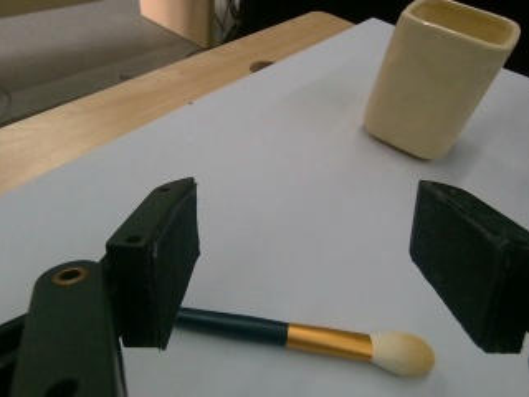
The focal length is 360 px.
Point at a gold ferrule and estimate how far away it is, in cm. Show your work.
Position in the image: (324, 341)
Edges: (289, 335), (370, 348)
Size in pixels = √((370 - 289)² + (348 - 335)²) = 82 px
Real size ≈ 4.4 cm
Depth = focal length · real size / size in pixels = 360 · 4.4 / 82 = 19.3 cm
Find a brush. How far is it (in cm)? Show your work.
Position in the image: (397, 351)
Edges: (199, 309), (433, 360)
Size in pixels = √((433 - 199)² + (360 - 309)²) = 239 px
Real size ≈ 13.0 cm
Depth = focal length · real size / size in pixels = 360 · 13.0 / 239 = 19.6 cm
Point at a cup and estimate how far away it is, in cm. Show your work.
Position in the image: (453, 40)
Edges: (387, 50), (480, 97)
Size in pixels = √((480 - 387)² + (97 - 50)²) = 104 px
Real size ≈ 8.0 cm
Depth = focal length · real size / size in pixels = 360 · 8.0 / 104 = 27.7 cm
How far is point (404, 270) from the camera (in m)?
0.24
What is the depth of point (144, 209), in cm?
8.5
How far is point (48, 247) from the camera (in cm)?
22.1
